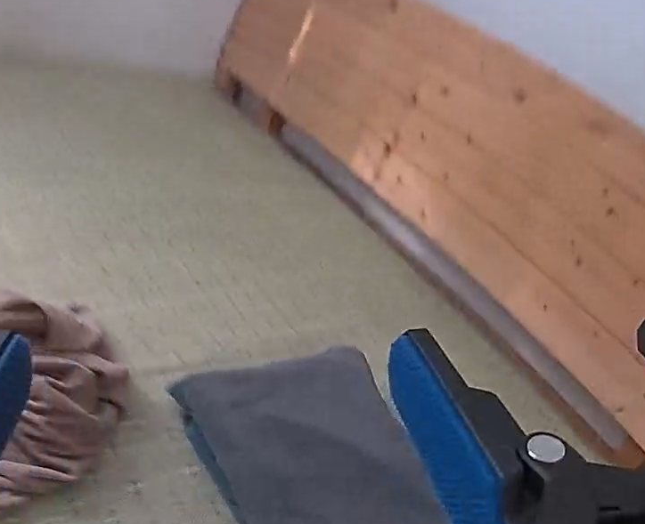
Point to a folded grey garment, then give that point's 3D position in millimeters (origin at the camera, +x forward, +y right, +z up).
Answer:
[323, 501], at (500, 10, -233)

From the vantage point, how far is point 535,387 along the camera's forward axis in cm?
93.2

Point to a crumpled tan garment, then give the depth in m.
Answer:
[56,403], 0.407 m

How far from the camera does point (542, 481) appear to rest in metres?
0.075

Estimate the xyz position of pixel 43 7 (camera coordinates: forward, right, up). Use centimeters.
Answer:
(103.4, -62.5, 58.1)

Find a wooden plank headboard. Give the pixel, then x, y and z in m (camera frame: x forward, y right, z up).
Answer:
(528, 154), at (0.912, 0.372, 0.177)

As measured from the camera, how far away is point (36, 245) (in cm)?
64.7

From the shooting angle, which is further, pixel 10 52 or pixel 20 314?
pixel 10 52

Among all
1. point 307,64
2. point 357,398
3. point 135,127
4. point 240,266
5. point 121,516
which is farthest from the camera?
point 307,64

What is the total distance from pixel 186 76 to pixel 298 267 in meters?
0.810

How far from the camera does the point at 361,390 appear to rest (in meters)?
0.634

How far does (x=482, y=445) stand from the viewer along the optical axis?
0.274ft

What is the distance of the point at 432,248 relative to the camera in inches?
44.23

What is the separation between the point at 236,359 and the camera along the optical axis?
0.664m

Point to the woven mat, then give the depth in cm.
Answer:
(56, 198), 74.4 cm

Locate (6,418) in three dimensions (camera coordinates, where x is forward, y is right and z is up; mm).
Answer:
(93, -60, -33)

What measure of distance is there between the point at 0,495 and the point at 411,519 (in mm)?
406

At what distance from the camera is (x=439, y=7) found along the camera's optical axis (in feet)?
3.439

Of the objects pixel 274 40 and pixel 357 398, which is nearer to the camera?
pixel 357 398

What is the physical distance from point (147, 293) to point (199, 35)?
3.105 feet

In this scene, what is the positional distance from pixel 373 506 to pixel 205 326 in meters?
0.313
